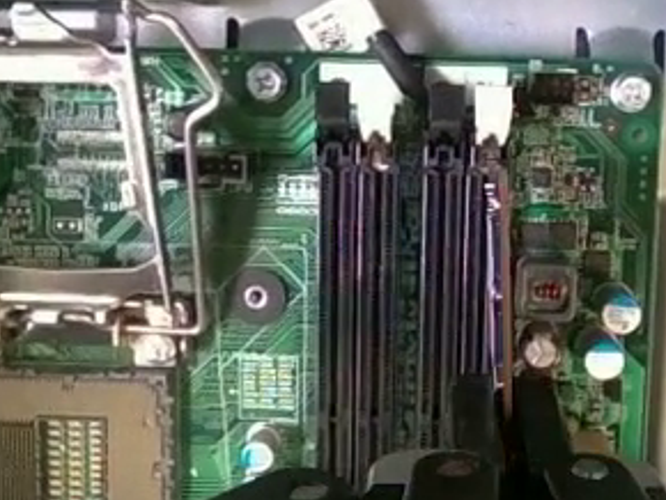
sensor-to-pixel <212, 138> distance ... 18.1 cm.
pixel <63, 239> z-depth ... 18.8 cm.
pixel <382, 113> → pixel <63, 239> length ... 7.1 cm.
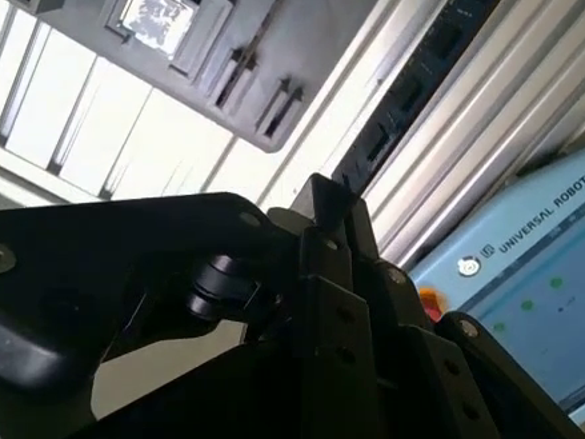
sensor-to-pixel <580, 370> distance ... 42.8 cm.
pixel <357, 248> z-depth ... 12.8 cm.
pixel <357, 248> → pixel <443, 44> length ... 6.0 cm.
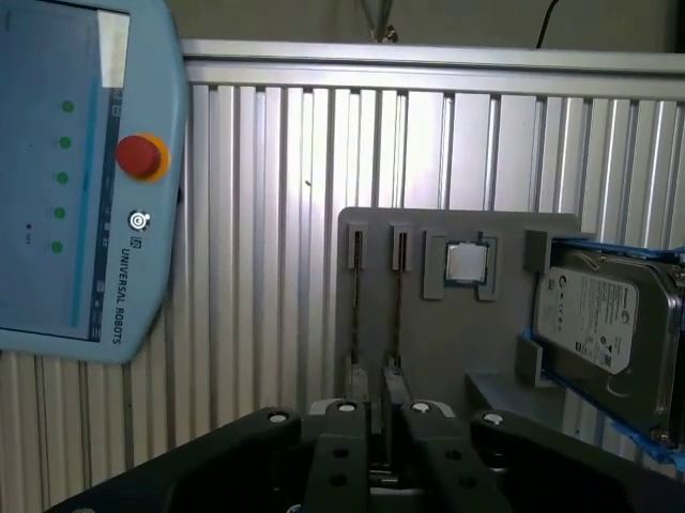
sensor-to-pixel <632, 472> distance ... 8.1 cm.
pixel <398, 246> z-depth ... 34.0 cm.
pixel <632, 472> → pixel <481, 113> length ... 32.7 cm.
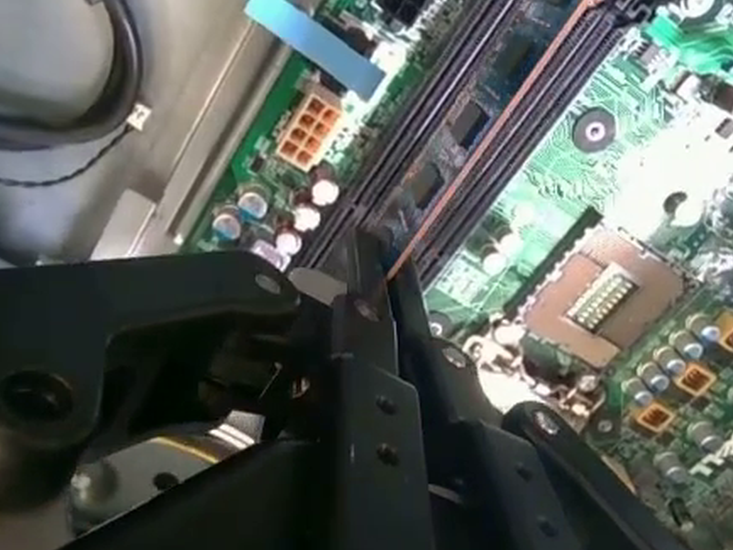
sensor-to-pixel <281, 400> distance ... 10.9 cm.
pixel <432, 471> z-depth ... 9.9 cm.
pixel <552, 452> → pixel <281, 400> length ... 4.4 cm.
